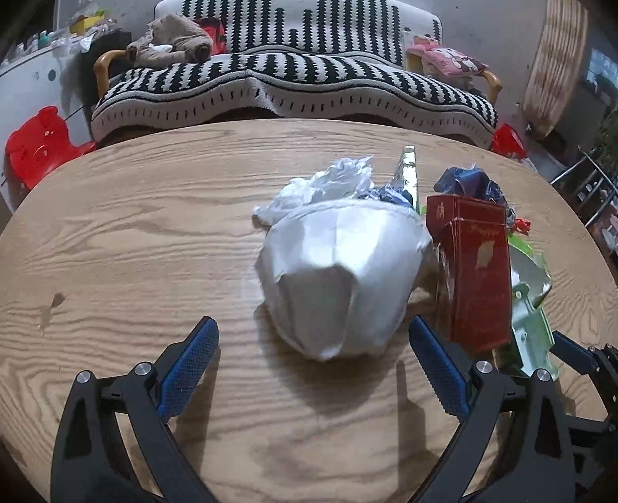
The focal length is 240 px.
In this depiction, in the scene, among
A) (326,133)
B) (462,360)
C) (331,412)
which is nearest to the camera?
(462,360)

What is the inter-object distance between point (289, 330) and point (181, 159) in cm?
23.1

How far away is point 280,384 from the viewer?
0.11 m

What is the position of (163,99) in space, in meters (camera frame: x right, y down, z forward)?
(-0.451, -0.467, 0.541)

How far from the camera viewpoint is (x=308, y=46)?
0.84 metres

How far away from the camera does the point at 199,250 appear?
0.16 m

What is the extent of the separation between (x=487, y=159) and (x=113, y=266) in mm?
543

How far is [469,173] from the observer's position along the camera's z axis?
0.429 ft

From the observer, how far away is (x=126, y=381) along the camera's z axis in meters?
0.06

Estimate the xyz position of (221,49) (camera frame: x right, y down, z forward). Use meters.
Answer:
(-0.384, -0.875, 0.728)

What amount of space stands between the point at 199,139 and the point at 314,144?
146 millimetres

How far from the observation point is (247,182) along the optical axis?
0.21 meters

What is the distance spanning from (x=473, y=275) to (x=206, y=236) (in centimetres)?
17.2

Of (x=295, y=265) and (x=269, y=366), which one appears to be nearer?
(x=295, y=265)

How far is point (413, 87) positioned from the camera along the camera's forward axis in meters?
0.64

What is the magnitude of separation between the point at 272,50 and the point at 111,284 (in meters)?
1.18

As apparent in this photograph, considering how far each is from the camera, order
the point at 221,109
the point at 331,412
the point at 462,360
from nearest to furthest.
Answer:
the point at 462,360 → the point at 331,412 → the point at 221,109

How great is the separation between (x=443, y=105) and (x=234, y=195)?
872 millimetres

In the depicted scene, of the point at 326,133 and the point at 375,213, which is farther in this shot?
the point at 326,133

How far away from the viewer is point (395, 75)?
640 millimetres

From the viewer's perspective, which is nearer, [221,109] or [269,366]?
[269,366]

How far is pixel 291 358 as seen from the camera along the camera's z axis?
4.64 inches

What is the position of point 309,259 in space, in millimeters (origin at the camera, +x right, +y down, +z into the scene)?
(0, 3, 87)
